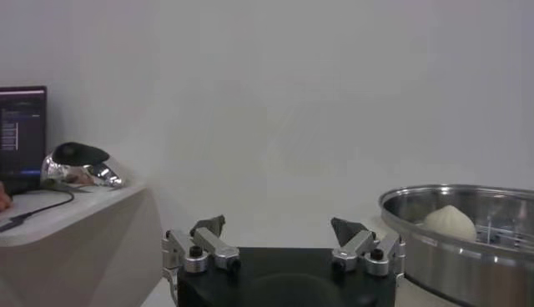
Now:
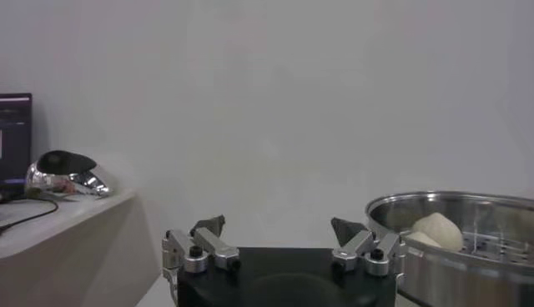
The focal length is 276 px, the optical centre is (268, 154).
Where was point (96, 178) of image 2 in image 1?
[109, 170]
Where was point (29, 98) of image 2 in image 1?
[44, 91]
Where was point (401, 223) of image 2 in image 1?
[414, 215]
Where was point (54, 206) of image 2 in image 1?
[69, 196]
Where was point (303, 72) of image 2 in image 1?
[314, 64]
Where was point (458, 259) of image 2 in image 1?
[473, 248]
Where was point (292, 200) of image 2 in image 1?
[302, 193]
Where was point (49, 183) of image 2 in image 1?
[64, 174]
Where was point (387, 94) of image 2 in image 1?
[399, 87]
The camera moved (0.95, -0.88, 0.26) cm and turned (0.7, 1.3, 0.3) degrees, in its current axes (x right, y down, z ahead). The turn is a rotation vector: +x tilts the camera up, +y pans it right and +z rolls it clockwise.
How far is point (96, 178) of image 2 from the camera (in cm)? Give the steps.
Same point in image 1: (109, 170)
Lens distortion: small
Without the rotation = (109, 170) rotated by (-0.7, -1.3, -0.3) degrees = (101, 174)
Shift in x = 101 − 96 = 5 px, too small to triangulate
Estimated depth ≈ 62.9 cm
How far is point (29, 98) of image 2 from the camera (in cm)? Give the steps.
Same point in image 1: (44, 91)
Lens distortion: small
Without the rotation = (44, 91) rotated by (-0.7, -1.3, -0.3) degrees = (34, 95)
Shift in x = 34 − 29 = 5 px, too small to triangulate
Estimated depth ≈ 67.2 cm
